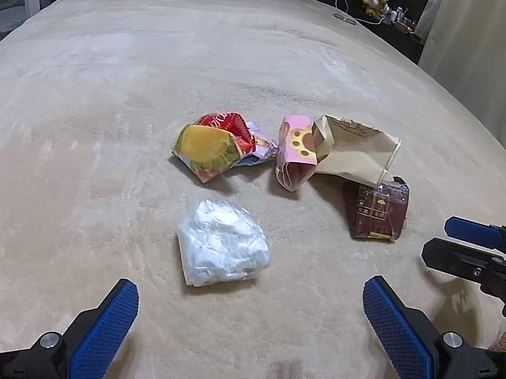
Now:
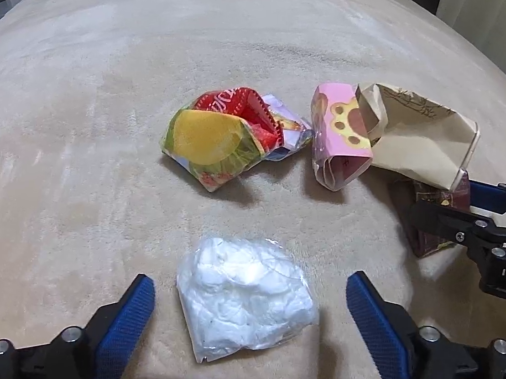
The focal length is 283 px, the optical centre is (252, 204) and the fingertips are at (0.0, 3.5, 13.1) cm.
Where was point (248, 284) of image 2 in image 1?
[226, 224]
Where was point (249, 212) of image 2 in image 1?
[229, 198]
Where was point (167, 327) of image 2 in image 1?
[165, 266]
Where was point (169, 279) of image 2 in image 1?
[170, 234]
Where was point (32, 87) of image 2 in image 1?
[68, 92]
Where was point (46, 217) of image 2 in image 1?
[82, 185]
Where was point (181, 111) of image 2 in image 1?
[188, 125]
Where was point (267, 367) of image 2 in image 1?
[235, 302]
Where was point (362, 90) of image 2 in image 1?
[315, 120]
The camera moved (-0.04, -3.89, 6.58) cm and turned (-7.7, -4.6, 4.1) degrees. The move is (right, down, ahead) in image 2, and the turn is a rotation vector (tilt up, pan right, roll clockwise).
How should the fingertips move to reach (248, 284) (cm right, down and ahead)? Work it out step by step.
Same point in image 1: (226, 224)
Lens distortion: small
With the camera's turn undone = (226, 224) rotated by (7.7, 4.6, -4.1) degrees = (249, 187)
Parallax in y = 187 − 284 = -97 px
Pixels from centre = 187 − 204 = -17 px
Depth = (focal length × move down − pixels from centre × move ahead) / parallax = (283 × (-3.89) − (-17) × 6.58) / (-97) = (-1100.87 − (-111.86)) / (-97) = -989.01 / (-97) = 10.2 cm
Right of the camera = (x − centre x) × depth / focal length = (248 − 252) × 10.2 / 283 = -0.1 cm
Down from the camera = (y − centre y) × depth / focal length = (284 − 204) × 10.2 / 283 = 2.9 cm
From the fingertips = (right, down, depth) − fingertips = (-0.1, 2.9, 10.2) − (0.0, 3.5, 13.1) = (-0.1, -0.6, -2.9) cm
Between the fingers? maybe
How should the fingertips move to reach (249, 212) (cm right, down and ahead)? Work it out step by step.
Same point in image 1: (229, 198)
Lens distortion: small
With the camera's turn undone = (229, 198) rotated by (7.7, 4.6, -4.1) degrees = (250, 161)
Parallax in y = 161 − 212 = -51 px
Pixels from centre = 161 − 204 = -43 px
Depth = (focal length × move down − pixels from centre × move ahead) / parallax = (283 × (-3.89) − (-43) × 6.58) / (-51) = (-1100.87 − (-282.94)) / (-51) = -817.93 / (-51) = 16.0 cm
Right of the camera = (x − centre x) × depth / focal length = (249 − 252) × 16.0 / 283 = -0.2 cm
Down from the camera = (y − centre y) × depth / focal length = (212 − 204) × 16.0 / 283 = 0.5 cm
From the fingertips = (right, down, depth) − fingertips = (-0.2, 0.5, 16.0) − (0.0, 3.5, 13.1) = (-0.2, -3.0, 2.9) cm
Between the fingers? no
